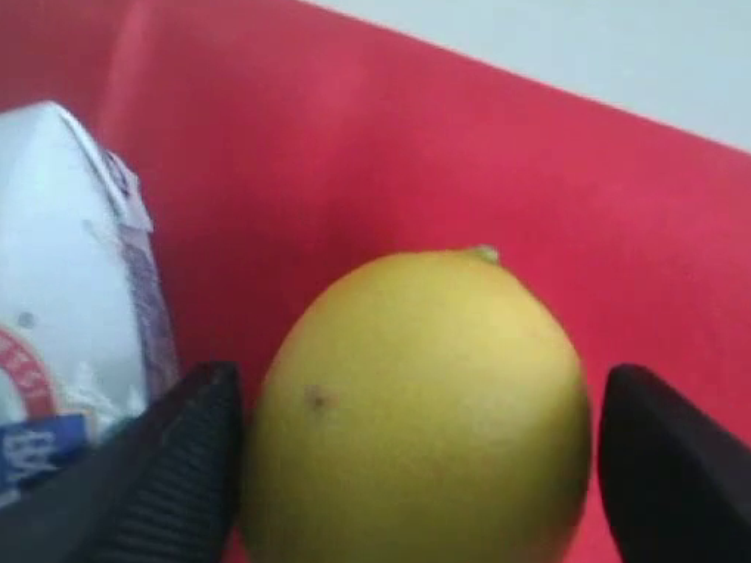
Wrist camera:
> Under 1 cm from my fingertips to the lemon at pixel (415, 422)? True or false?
false
